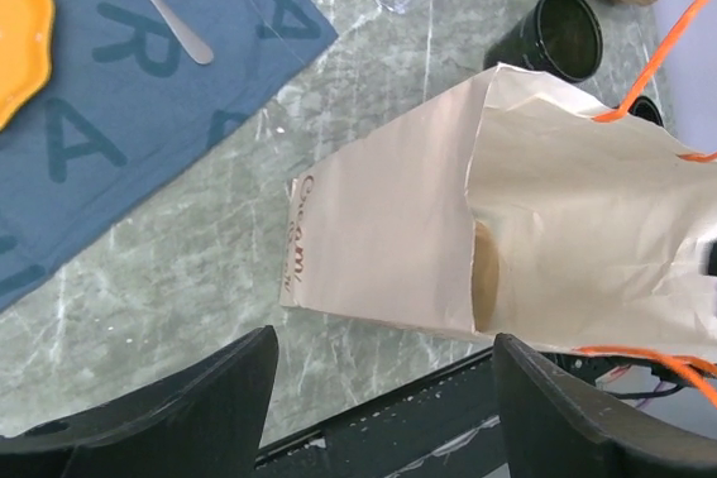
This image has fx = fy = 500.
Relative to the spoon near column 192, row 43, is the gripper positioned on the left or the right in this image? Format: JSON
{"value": "right"}
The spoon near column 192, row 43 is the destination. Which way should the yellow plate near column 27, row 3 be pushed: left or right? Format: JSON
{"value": "right"}
